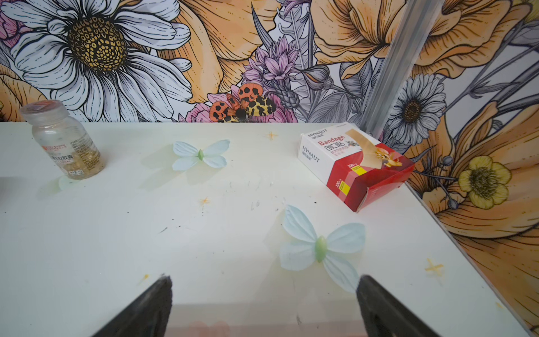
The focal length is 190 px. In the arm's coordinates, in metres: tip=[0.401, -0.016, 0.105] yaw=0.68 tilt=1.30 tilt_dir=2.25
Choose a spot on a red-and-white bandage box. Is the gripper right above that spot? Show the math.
Red-and-white bandage box: at (356, 166)
Going straight down, the gripper lands at: (262, 330)
Gap right in the picture: about 0.122 m
Gap up in the picture: about 0.160 m
Picture right, in the arm's axes = (cos(yaw), sin(yaw)) = (cos(0.68), sin(0.68)) = (0.778, 0.629)
Picture up, in the arm's axes = (-sin(yaw), cos(yaw)) = (-0.629, 0.778)
Move = gap right * picture right + gap up * picture up = 0.122 * (0.778, 0.629) + 0.160 * (-0.629, 0.778) = (-0.006, 0.201) m
Goal = tip + move = (0.401, -0.016) + (-0.006, 0.201) = (0.395, 0.185) m
Length of the move = sqrt((-0.006)^2 + 0.201^2) = 0.201 m
Lined up (within 0.02 m)? 0.201 >= 0.02, so no
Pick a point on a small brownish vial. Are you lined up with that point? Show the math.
Small brownish vial: at (63, 140)
Going straight down, the gripper lands at: (262, 330)
Gap right in the picture: about -0.267 m
Gap up in the picture: about 0.174 m
Picture right, in the arm's axes = (cos(yaw), sin(yaw)) = (cos(0.68), sin(0.68)) = (0.778, 0.629)
Picture up, in the arm's axes = (-sin(yaw), cos(yaw)) = (-0.629, 0.778)
Move = gap right * picture right + gap up * picture up = -0.267 * (0.778, 0.629) + 0.174 * (-0.629, 0.778) = (-0.317, -0.033) m
Goal = tip + move = (0.401, -0.016) + (-0.317, -0.033) = (0.084, -0.049) m
Length of the move = sqrt((-0.317)^2 + (-0.033)^2) = 0.319 m
Lined up (within 0.02 m)? 0.319 >= 0.02, so no
